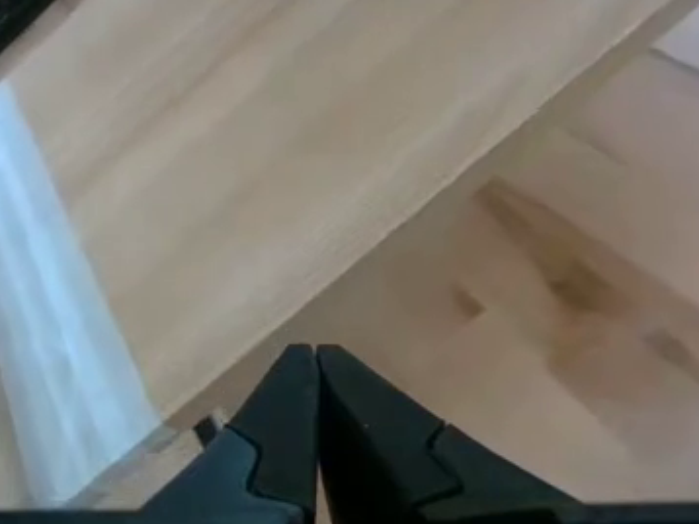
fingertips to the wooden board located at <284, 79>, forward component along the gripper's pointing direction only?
about 0.112 m
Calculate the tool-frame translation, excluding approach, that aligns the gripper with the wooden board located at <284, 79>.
left by 0.005 m and up by 0.043 m
